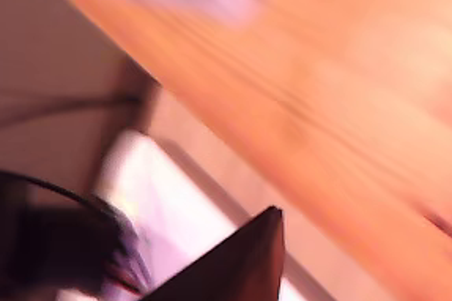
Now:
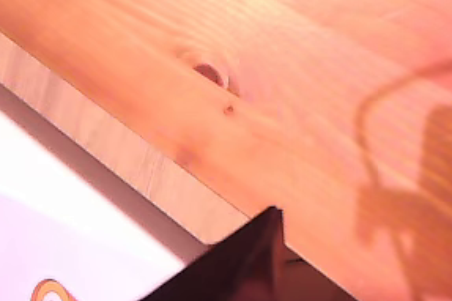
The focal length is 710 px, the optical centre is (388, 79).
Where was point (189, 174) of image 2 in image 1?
out of view
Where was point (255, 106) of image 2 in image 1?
out of view
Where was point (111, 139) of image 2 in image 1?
[348, 280]
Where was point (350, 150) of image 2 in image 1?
out of view
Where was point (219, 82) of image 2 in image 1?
out of view
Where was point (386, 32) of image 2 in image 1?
out of view
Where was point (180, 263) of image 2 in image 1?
out of view
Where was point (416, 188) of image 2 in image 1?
out of view
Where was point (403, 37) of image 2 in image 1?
out of view
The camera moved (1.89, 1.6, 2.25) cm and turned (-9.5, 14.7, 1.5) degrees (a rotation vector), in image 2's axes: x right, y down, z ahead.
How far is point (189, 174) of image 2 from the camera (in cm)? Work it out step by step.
Match in image 1: out of view, so can't triangulate
Depth ≈ 31.4 cm
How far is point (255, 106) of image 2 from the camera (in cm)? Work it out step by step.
Match in image 1: out of view, so can't triangulate
Depth ≈ 29.1 cm
